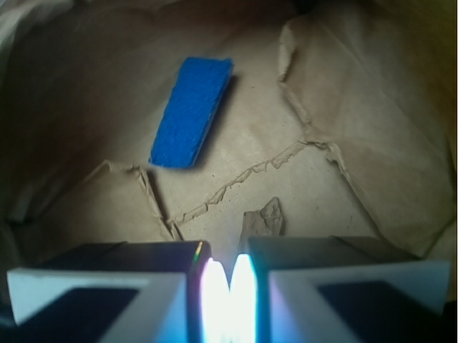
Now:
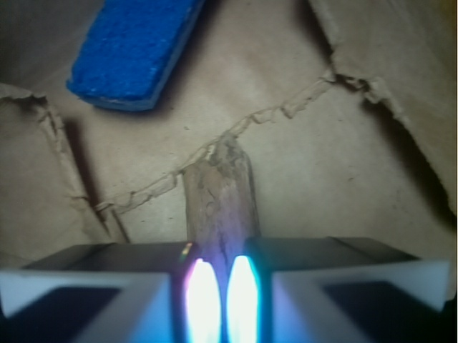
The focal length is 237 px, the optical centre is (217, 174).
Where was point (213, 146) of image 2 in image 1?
[229, 187]
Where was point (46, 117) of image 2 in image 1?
[140, 175]
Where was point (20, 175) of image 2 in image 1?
[126, 204]
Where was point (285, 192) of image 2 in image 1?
[272, 215]
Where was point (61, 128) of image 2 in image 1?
[147, 181]
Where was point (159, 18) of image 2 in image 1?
[193, 122]
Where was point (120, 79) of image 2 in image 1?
[175, 159]
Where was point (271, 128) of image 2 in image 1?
[264, 175]
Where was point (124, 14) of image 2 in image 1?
[174, 121]
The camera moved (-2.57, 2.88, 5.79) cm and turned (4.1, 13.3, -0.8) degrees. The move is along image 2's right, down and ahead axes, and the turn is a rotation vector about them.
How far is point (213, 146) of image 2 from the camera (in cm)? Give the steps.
Same point in image 1: (229, 187)
Lens distortion: small
With the camera's turn undone = (229, 187) rotated by (-4.1, -13.3, 0.8) degrees = (173, 204)
Disparity in y = 204 − 146 = 58 px
Pixels from centre = 204 − 174 = 30 px
Depth = (focal length × move down − pixels from centre × move ahead) ÷ disparity = (237 × 2.88 − 30 × 5.79) ÷ 58 = (682.56 − 173.7) ÷ 58 = 508.86 ÷ 58 = 8.8 cm
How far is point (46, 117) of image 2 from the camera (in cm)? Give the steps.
Same point in image 1: (140, 175)
Lens distortion: too large to triangulate
Depth by eye ≈ 7.6 cm
